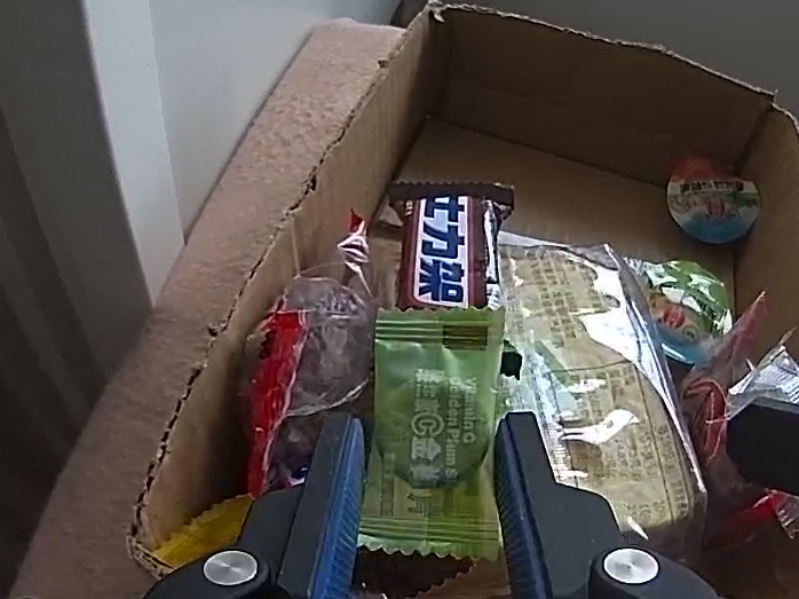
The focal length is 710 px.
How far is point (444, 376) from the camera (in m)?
0.128
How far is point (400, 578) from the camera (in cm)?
13.3
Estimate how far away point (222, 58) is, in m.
0.278
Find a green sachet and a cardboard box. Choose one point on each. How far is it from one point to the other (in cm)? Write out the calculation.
Green sachet: pixel (426, 501), depth ≈ 11.9 cm
Cardboard box: pixel (585, 123), depth ≈ 31.6 cm
Gap in the image plane ≈ 12.6 cm
Depth gap = 31.6 − 11.9 = 19.7 cm
Distance = √(gap in the image plane² + depth gap²) = √(12.6² + 19.7²) = 23.4 cm
